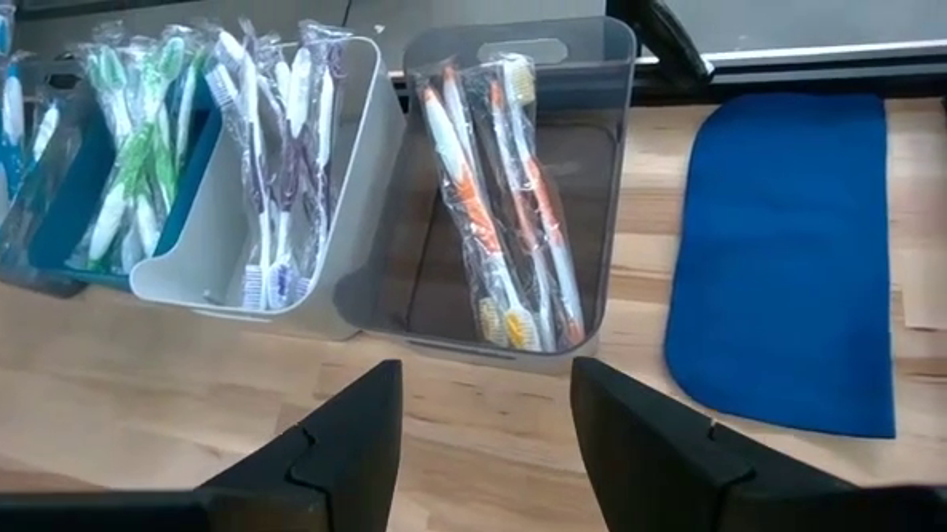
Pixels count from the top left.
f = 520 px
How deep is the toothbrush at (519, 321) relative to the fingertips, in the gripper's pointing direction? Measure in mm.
about 166 millimeters
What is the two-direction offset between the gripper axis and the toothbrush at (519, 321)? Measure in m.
right by 0.029 meters, down by 0.063 meters
